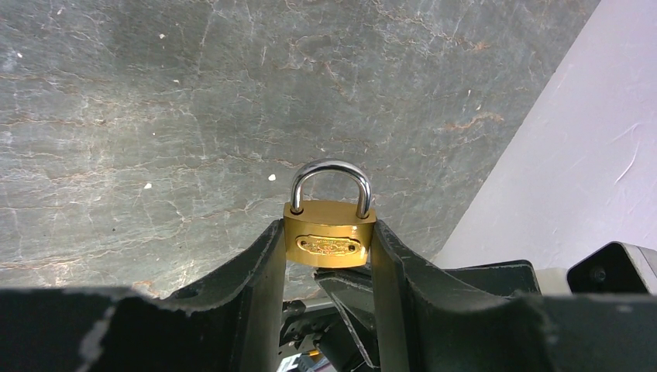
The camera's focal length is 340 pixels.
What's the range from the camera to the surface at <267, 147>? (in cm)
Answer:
27.1 cm.
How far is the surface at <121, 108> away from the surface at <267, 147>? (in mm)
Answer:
~106 mm
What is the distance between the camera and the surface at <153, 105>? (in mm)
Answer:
It's about 202 mm away.
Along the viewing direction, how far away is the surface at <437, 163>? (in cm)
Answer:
The camera is 46.7 cm from the surface at <437, 163>.
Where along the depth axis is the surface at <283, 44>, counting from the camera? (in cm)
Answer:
That's 23.6 cm.
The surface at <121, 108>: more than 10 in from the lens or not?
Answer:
no
